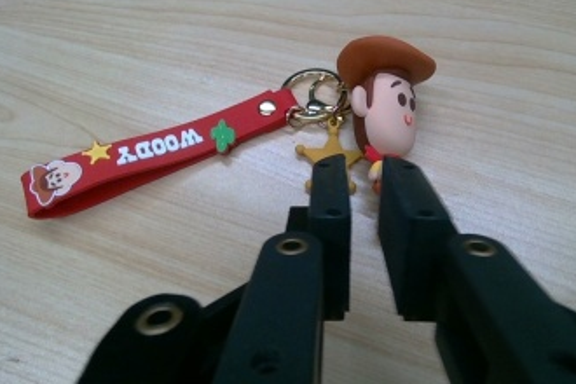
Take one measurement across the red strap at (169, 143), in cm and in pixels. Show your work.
Actual size ≈ 10.6 cm
Opposite edges: (26, 200), (293, 95)
Apparent size = √((293 − 26)² + (200 − 95)²) = 287 px
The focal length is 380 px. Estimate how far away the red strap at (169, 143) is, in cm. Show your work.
Depth = focal length × actual size ÷ apparent size = 380 × 10.6 ÷ 287 = 14.0 cm
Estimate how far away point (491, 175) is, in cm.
15.5
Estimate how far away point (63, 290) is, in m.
0.133
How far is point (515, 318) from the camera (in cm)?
5.4
